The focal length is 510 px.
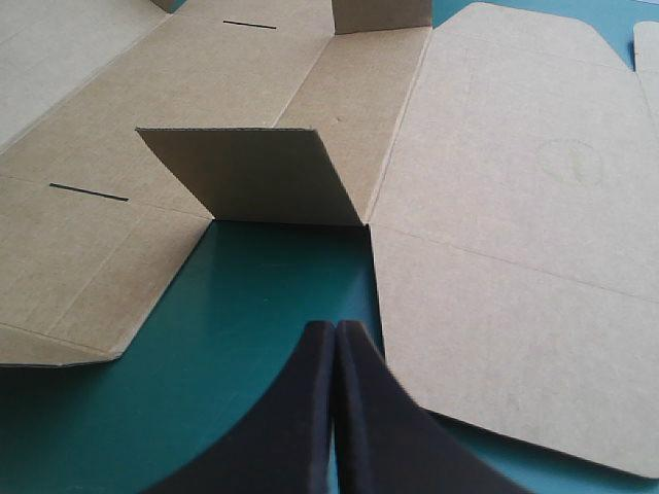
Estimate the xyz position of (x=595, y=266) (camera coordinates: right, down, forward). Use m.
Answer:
(0.151, 0.024, 0.290)

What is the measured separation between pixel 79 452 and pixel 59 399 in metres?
0.030

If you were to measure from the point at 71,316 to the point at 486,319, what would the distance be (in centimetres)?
21.5

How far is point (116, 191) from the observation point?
1.116 feet

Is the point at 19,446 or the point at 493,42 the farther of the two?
the point at 493,42

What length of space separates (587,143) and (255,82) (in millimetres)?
268

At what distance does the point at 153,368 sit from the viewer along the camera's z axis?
24.6cm

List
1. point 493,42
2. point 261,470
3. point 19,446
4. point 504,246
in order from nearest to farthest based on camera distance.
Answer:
point 261,470 → point 19,446 → point 504,246 → point 493,42

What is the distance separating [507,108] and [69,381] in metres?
0.352

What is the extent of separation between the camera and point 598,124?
39.0 cm

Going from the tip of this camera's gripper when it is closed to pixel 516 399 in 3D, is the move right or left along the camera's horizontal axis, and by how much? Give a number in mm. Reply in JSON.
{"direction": "right", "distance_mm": 84}

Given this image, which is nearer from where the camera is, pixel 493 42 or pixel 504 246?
pixel 504 246

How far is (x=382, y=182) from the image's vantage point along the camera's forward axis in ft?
1.124

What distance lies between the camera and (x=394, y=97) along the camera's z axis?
42.0 cm

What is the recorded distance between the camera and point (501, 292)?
27.6 centimetres

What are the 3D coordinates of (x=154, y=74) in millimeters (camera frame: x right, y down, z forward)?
(-154, -132, 453)

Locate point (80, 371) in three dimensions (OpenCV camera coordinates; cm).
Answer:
(-11.9, 7.1, 24.6)

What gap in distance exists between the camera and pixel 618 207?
12.76 inches

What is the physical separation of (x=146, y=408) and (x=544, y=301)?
0.205 meters

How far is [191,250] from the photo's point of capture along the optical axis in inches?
11.85

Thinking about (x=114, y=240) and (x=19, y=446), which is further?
(x=114, y=240)

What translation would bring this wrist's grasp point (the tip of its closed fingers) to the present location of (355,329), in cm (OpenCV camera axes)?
(0.5, -0.9, -1.0)

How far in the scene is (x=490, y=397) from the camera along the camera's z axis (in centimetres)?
23.3

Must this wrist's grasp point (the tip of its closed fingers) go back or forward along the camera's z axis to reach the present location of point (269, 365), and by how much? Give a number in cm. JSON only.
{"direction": "forward", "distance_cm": 12.3}

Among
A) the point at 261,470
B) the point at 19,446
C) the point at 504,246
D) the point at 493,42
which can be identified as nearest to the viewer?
the point at 261,470

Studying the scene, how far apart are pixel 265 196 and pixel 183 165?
0.045 metres

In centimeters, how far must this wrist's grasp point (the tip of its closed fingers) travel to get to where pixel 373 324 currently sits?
14.4
